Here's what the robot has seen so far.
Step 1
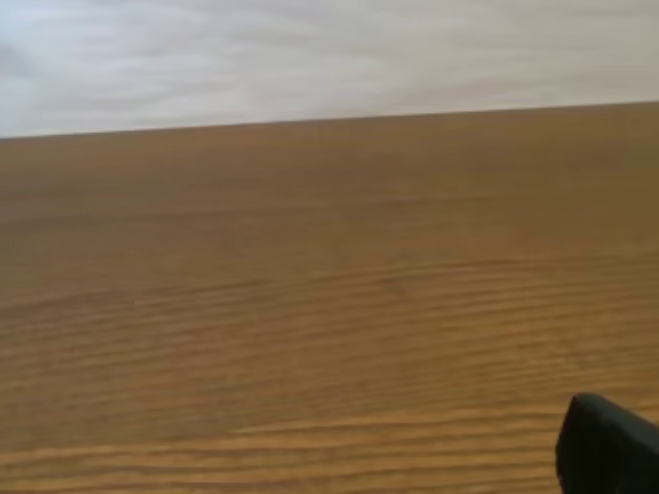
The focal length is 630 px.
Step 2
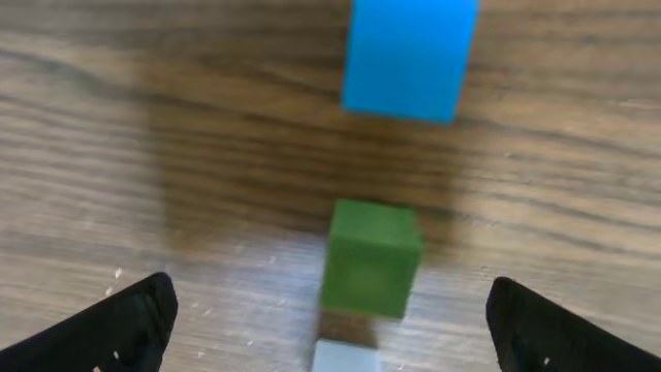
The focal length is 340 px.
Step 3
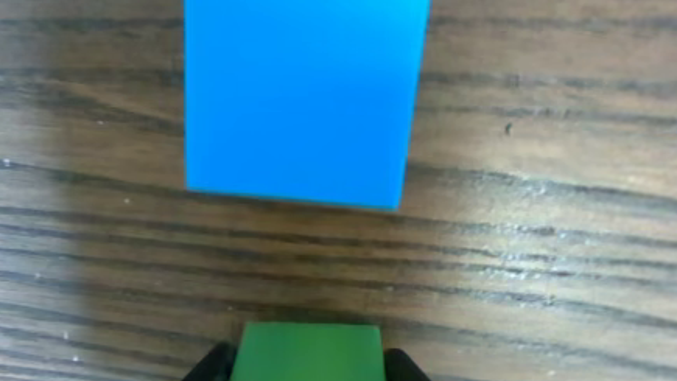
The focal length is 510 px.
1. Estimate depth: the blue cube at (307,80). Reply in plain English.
The range from the camera to the blue cube at (307,80) is 5.5 cm.
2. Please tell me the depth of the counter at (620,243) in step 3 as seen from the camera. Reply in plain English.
In camera coordinates, the counter at (620,243) in step 3 has a depth of 9.2 cm.
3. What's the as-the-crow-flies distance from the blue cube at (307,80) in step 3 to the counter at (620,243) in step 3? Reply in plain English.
The segment joining the blue cube at (307,80) in step 3 and the counter at (620,243) in step 3 has a length of 6.8 cm.
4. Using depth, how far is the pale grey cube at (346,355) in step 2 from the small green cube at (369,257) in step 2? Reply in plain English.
distance from the pale grey cube at (346,355) in step 2 to the small green cube at (369,257) in step 2 is roughly 6.1 cm
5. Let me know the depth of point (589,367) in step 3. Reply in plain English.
The range from the camera to point (589,367) in step 3 is 10.0 cm.
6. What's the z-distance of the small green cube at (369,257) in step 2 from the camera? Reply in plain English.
The camera sees the small green cube at (369,257) in step 2 at a depth of 9.1 cm.
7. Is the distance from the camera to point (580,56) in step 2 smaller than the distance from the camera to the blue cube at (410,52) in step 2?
No.
